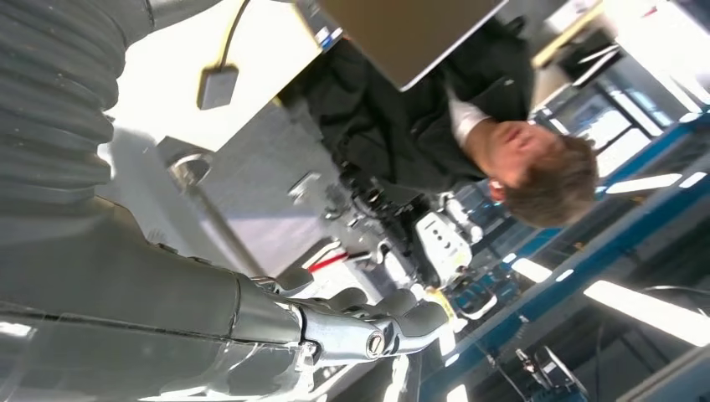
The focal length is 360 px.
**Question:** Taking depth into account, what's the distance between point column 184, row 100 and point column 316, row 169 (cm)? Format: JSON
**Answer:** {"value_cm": 321}

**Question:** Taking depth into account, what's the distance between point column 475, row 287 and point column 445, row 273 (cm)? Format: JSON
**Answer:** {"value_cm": 24}

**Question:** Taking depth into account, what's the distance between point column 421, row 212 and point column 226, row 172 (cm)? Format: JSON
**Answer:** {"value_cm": 146}

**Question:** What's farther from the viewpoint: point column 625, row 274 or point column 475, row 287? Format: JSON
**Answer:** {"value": "point column 625, row 274"}

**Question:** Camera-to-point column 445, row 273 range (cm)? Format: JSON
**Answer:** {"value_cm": 200}

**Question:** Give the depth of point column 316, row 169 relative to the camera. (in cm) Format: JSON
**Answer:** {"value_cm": 371}

